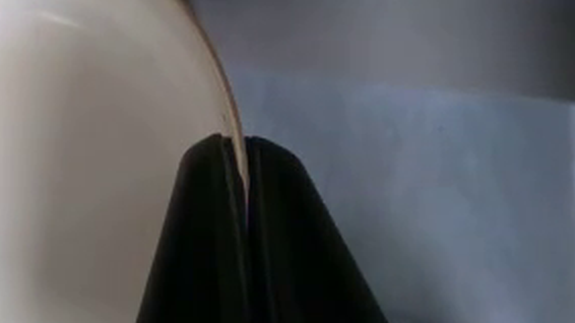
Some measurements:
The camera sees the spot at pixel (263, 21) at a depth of 72.7 cm.
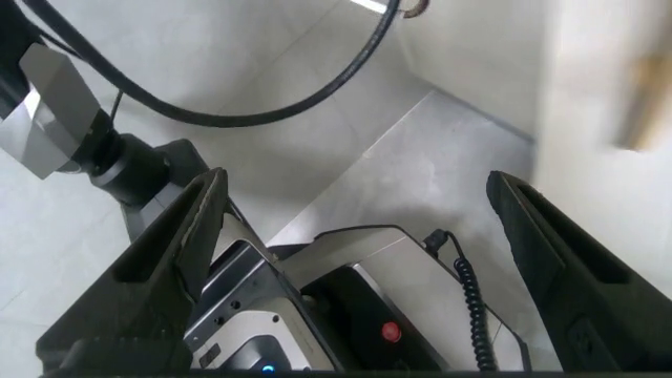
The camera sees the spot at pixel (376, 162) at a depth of 94.2 cm.
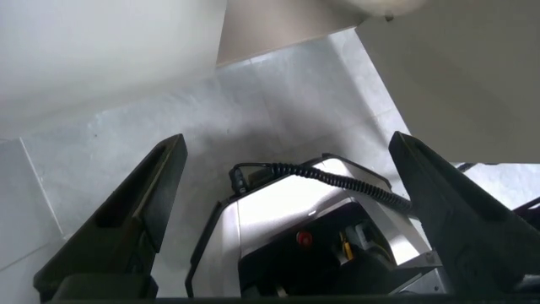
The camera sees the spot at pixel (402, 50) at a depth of 59.3 cm.
